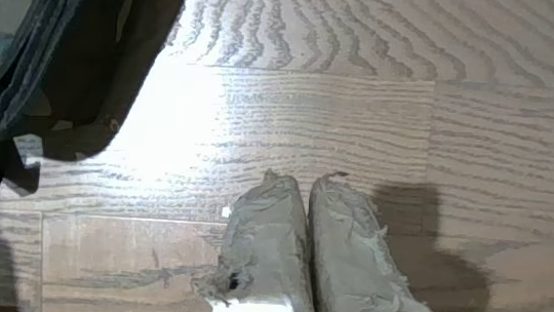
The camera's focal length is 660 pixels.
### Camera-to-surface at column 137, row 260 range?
roughly 577 mm

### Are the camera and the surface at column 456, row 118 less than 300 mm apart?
no

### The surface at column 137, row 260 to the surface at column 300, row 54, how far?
roughly 228 mm

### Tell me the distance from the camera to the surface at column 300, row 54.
roughly 580 mm

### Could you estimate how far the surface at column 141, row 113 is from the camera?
roughly 574 mm

